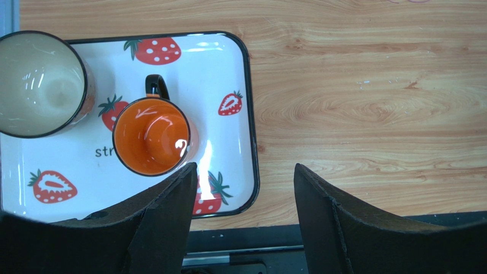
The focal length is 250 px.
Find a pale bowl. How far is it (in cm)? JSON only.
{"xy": [40, 82], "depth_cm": 33.5}
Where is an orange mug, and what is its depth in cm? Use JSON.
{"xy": [150, 136], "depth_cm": 35.3}
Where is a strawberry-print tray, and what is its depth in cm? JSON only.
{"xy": [240, 69], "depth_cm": 36.7}
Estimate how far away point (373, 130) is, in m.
0.383
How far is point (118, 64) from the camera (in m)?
0.363
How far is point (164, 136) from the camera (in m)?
0.357
